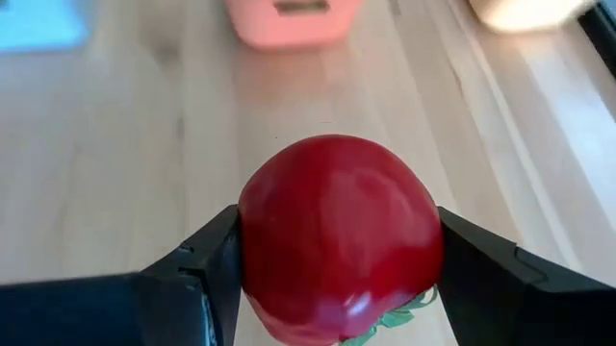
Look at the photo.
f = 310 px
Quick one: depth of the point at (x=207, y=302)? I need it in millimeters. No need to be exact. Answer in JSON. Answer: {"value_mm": 71}
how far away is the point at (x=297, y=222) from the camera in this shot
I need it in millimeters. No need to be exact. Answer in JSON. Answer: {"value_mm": 78}
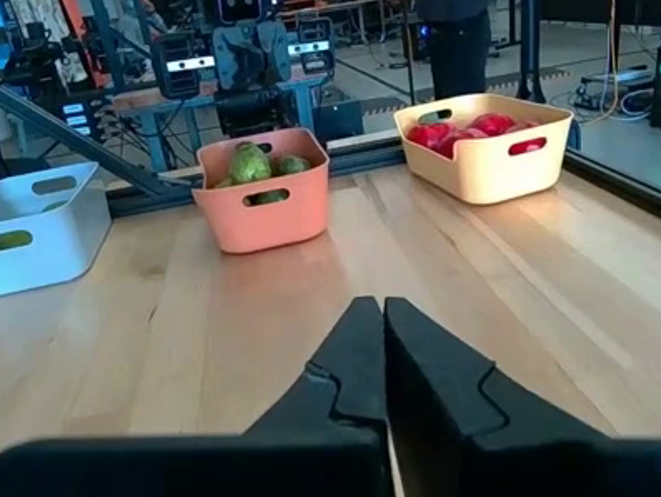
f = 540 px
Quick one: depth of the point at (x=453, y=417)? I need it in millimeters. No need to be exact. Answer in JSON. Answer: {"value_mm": 64}
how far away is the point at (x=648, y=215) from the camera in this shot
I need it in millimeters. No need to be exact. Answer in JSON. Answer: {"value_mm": 514}
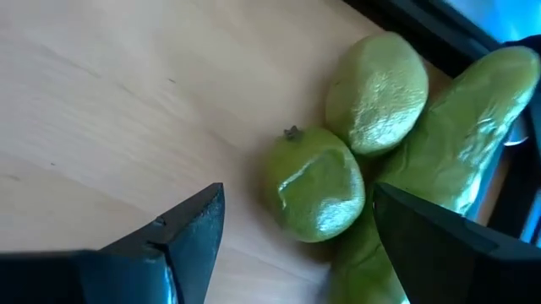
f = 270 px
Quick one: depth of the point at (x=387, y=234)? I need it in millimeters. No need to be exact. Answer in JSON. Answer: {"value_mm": 93}
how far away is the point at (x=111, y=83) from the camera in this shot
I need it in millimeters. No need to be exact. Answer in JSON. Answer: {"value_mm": 128}
